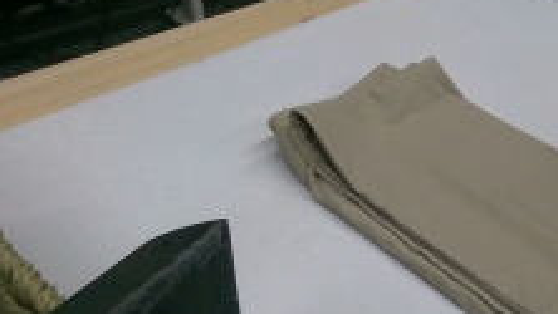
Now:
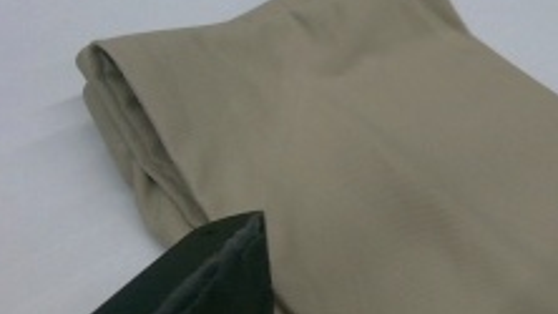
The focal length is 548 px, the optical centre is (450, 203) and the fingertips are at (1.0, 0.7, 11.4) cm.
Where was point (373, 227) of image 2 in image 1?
[430, 191]
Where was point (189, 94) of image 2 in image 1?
[328, 134]
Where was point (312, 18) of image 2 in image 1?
[379, 95]
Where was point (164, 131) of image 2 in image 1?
[331, 149]
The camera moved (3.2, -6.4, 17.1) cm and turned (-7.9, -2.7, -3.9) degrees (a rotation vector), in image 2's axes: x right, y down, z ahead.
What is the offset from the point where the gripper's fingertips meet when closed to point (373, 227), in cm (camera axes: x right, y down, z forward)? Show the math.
Match in image 1: (430, 191)
Lens distortion: small
Without the rotation = (430, 191) rotated by (7.9, 2.7, 3.9) degrees = (459, 114)
Disparity in y = 114 - 227 = -113 px
Pixels from centre = 114 - 203 = -89 px
Depth = (focal length * move down - pixels from centre * move ahead) / disparity = (548 * (-6.4) - (-89) * 17.1) / (-113) = (-3507.2 - (-1521.9)) / (-113) = -1985.3 / (-113) = 17.6 cm
Right of the camera = (x - centre x) * depth / focal length = (373 - 450) * 17.6 / 548 = -2.5 cm
Down from the camera = (y - centre y) * depth / focal length = (227 - 203) * 17.6 / 548 = 0.8 cm
From the fingertips = (right, down, depth) - fingertips = (-2.5, 0.8, 17.6) - (1.0, 0.7, 11.4) = (-3.5, 0.1, 6.2) cm
Between the fingers? no
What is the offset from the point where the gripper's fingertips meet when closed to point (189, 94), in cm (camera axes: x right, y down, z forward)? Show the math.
Match in image 1: (328, 134)
Lens distortion: small
Without the rotation = (328, 134) rotated by (7.9, 2.7, 3.9) degrees = (359, 49)
Disparity in x = 359 - 189 = 170 px
Pixels from centre = 359 - 450 = -91 px
Depth = (focal length * move right - pixels from centre * move ahead) / disparity = (548 * 3.2 - (-91) * 17.1) / 170 = (1753.6 - (-1556.1)) / 170 = 3309.7 / 170 = 19.5 cm
Right of the camera = (x - centre x) * depth / focal length = (189 - 450) * 19.5 / 548 = -9.3 cm
Down from the camera = (y - centre y) * depth / focal length = (94 - 203) * 19.5 / 548 = -3.9 cm
From the fingertips = (right, down, depth) - fingertips = (-9.3, -3.9, 19.5) - (1.0, 0.7, 11.4) = (-10.3, -4.6, 8.1) cm
Between the fingers? no
